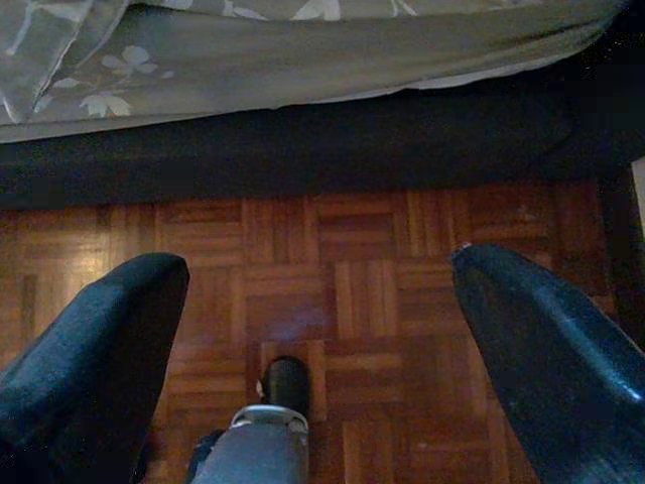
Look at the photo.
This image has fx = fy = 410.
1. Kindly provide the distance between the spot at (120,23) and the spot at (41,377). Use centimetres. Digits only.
28.9
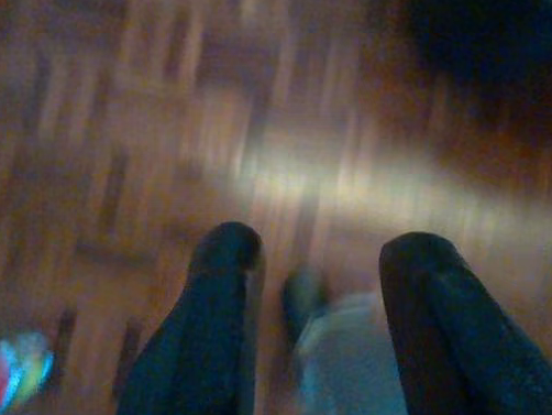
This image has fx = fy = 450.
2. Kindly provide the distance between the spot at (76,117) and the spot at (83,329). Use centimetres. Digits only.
32.1
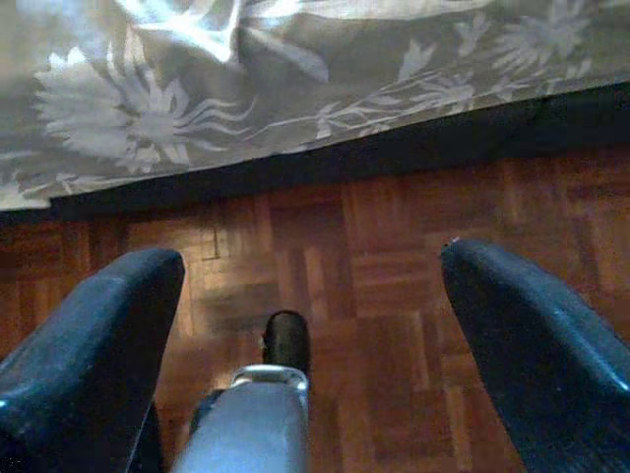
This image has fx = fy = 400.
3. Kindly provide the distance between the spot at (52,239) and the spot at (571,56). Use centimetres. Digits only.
82.1
